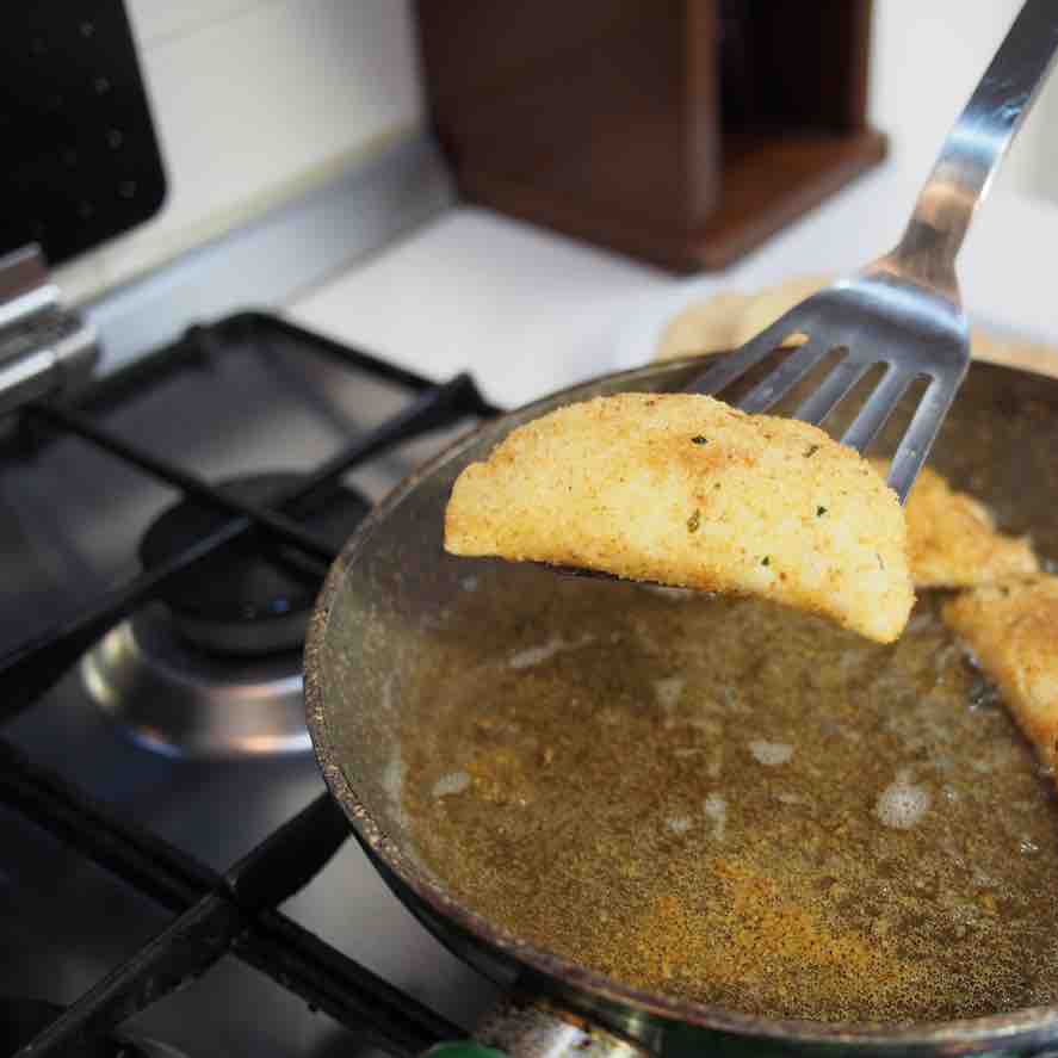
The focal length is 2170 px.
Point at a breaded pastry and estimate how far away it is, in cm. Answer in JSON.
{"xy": [692, 503], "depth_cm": 52.8}
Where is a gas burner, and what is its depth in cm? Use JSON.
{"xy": [216, 638], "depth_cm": 61.1}
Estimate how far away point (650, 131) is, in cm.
79.2
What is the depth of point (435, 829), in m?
0.544
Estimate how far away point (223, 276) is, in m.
0.785
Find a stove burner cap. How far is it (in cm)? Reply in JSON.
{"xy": [246, 569], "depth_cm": 62.9}
